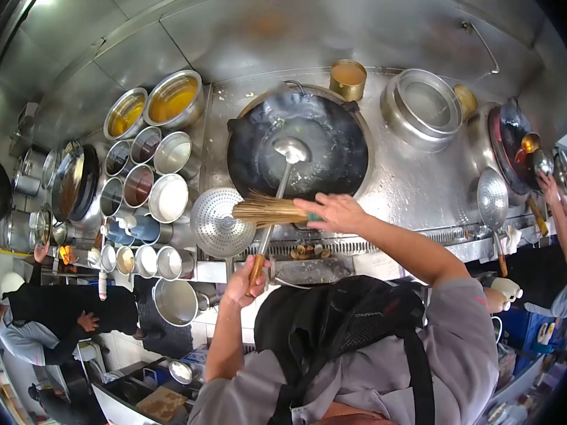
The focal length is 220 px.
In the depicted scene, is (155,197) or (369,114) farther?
(369,114)

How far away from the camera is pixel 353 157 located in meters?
0.660

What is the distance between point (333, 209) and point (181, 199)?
1.615ft

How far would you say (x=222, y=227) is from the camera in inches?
30.18

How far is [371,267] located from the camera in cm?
66.3

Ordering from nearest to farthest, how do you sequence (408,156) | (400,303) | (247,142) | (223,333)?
(400,303)
(223,333)
(247,142)
(408,156)

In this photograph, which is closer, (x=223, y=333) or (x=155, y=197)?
(x=223, y=333)

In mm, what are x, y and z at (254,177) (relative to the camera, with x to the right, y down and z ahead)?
(-90, -109, 672)

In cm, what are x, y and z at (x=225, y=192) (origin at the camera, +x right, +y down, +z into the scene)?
(-19.9, -6.8, 73.5)

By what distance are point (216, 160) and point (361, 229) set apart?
2.171 ft

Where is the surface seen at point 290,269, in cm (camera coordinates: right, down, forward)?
(2.2, 18.3, 69.3)

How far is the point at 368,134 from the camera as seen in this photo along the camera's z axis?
69.8 cm

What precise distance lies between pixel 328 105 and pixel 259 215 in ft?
1.499

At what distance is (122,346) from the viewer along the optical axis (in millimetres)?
1427

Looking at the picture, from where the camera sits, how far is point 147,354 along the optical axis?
1.395 metres

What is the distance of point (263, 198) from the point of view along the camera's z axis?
56.5cm

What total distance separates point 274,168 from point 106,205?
2.602 ft

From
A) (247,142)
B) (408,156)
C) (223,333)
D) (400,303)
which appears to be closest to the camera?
(400,303)

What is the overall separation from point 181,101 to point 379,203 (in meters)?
0.908

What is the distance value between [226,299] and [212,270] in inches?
12.91

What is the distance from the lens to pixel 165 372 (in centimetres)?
121.7

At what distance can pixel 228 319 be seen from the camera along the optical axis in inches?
18.34

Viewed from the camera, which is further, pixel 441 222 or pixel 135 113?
pixel 135 113
